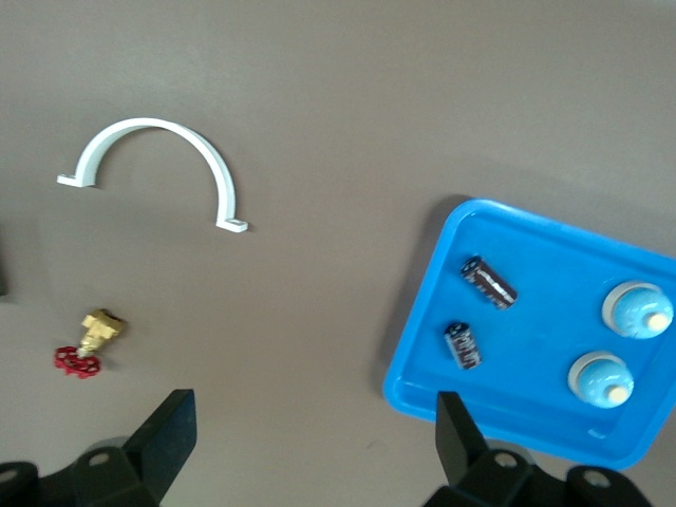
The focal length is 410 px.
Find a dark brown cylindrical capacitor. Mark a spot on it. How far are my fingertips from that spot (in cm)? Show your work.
Where the fingertips would meet: at (315, 412), depth ≈ 16.4 cm
Dark brown cylindrical capacitor: at (475, 269), depth ≈ 43.4 cm
Forward = object depth - fingertip depth = 43.4 - 16.4 = 27.0 cm
Right of the fingertips ≈ 15.3 cm
Down from the fingertips ≈ -5.0 cm
Total distance = √(forward² + right² + down²) = √(27.0² + 15.3² + (-5.0)²) = 31.4 cm
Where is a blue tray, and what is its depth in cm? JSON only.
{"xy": [562, 268], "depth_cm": 46.1}
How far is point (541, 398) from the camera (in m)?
0.50
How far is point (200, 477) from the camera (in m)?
0.55
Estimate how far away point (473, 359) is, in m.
0.46
